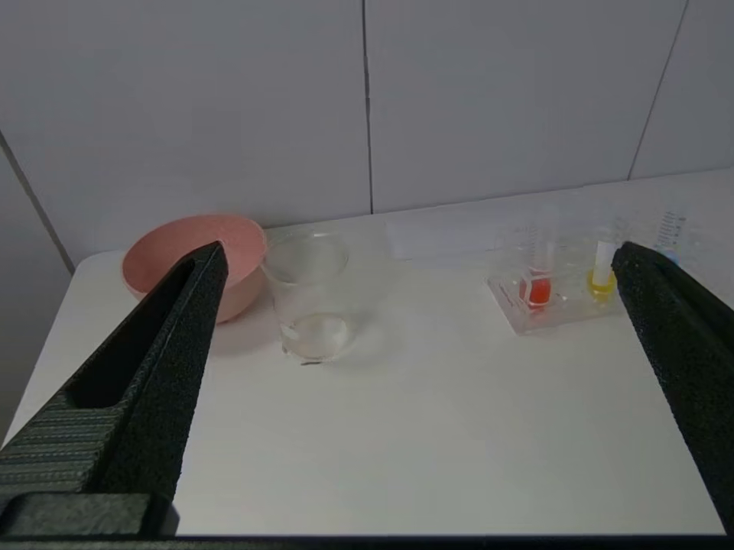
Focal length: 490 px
the spot at pixel (x=732, y=125) camera distance: 704 mm
foreground pick, the spot at pixel (x=213, y=37) vs the spot at pixel (x=5, y=379): the spot at pixel (x=213, y=37)
farther from camera (the spot at pixel (x=54, y=295) vs the spot at pixel (x=153, y=56)): the spot at pixel (x=54, y=295)
the spot at pixel (x=393, y=108) z-depth: 606 mm
